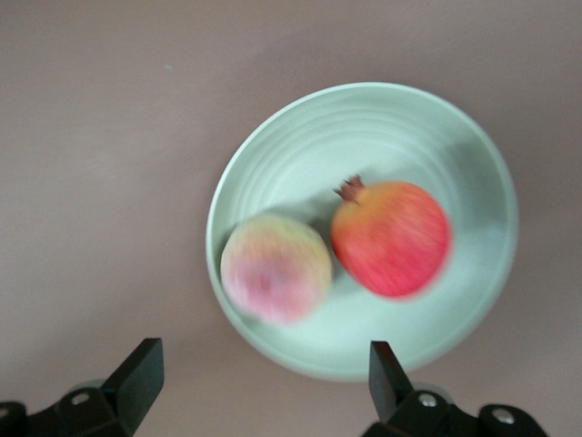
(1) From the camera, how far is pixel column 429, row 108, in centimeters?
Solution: Its depth is about 24.0 centimetres.
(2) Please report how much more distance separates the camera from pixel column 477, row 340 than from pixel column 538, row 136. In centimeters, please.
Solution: Just about 4.4 centimetres.
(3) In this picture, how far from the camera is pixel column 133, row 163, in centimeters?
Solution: About 26.1 centimetres from the camera.
